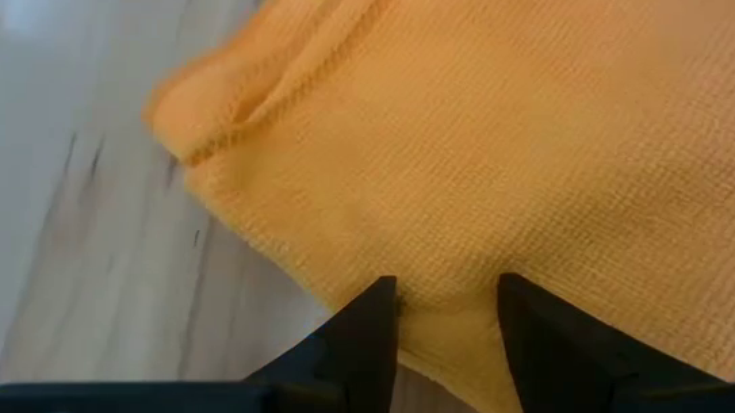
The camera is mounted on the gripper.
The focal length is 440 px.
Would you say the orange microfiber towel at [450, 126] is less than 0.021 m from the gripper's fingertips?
No

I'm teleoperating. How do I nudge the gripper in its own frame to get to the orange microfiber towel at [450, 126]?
0.002 m to the right, 0.038 m up and 0.025 m forward

